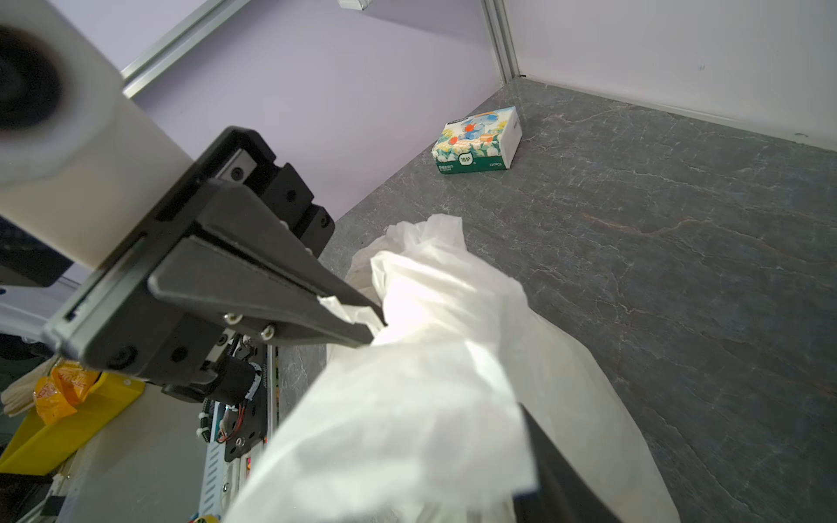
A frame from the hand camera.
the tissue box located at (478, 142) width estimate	4 in
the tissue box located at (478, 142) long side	6 in
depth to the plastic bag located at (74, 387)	23 in
